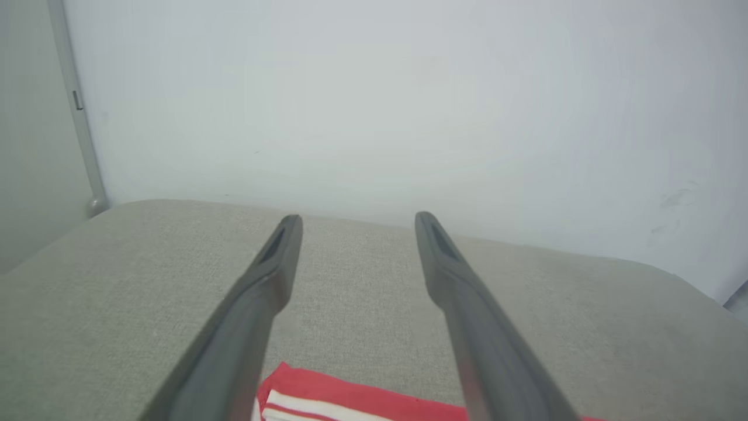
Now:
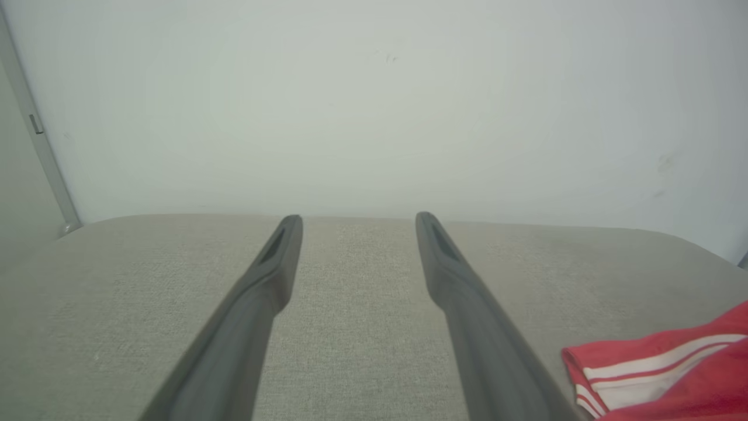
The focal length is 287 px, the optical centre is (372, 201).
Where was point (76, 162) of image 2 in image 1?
[111, 142]
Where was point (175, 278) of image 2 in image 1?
[218, 266]
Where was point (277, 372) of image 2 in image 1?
[317, 361]
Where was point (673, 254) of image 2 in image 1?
[666, 290]
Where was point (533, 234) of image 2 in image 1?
[539, 258]
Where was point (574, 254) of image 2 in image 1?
[576, 280]
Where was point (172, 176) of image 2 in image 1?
[202, 165]
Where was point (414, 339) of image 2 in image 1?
[434, 344]
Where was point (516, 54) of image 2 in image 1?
[541, 86]
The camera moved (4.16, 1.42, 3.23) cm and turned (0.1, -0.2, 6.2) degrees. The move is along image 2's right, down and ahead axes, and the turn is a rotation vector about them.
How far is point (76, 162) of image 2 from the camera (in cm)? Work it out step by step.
Same point in image 1: (111, 142)
Lens distortion: too large to triangulate
Depth: about 56.0 cm
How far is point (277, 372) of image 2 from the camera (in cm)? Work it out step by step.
Same point in image 1: (317, 361)
Lens distortion: small
Corrected for the turn = (317, 361) rotated by (-0.1, 0.2, -6.2) degrees = (336, 367)
Parallax in x = 336 - 277 = 59 px
Pixels from centre = 336 - 372 = -36 px
Depth = (focal length * move right - pixels from centre * move ahead) / parallax = (287 * 4.16 - (-36) * 3.23) / 59 = (1193.92 - (-116.28)) / 59 = 1310.2 / 59 = 22.2 cm
